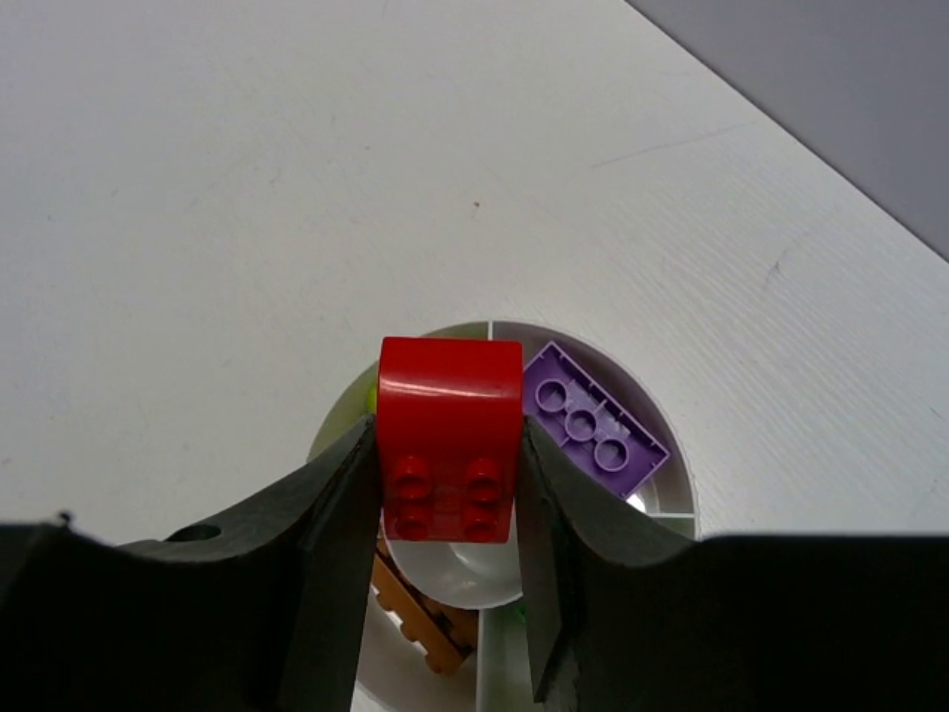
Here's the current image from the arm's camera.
If this photo were flipped upside down, would the orange lego at <423, 616> appear below the purple lego at <598, 426>? Format: JSON -> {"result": "no"}
In the camera image, is it false that the orange lego at <423, 616> isn't on the purple lego at <598, 426>'s right? Format: JSON -> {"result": "no"}
To bring the purple lego at <598, 426> into the middle of the view after focusing on the orange lego at <423, 616>, should I tell the operator to pan right or left? Format: JSON -> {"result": "right"}
If the arm drove the camera straight at either of the red lego at <450, 438> or the orange lego at <423, 616> at the same speed, which would leave less time to stop before impact? Format: JSON -> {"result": "the red lego"}
